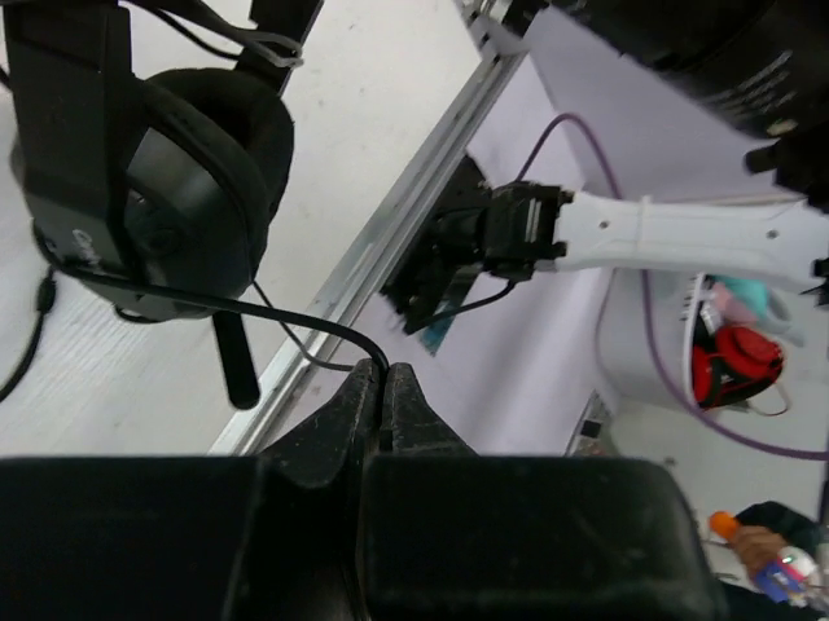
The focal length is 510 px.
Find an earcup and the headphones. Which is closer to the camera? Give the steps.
Earcup: at (240, 117), depth: about 20.3 cm
Headphones: at (738, 362), depth: about 73.4 cm
Compare the depths: 20.3 < 73.4
Closer to the camera: earcup
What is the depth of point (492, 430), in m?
0.660
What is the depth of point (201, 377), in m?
0.380
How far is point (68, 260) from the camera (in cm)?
16.5
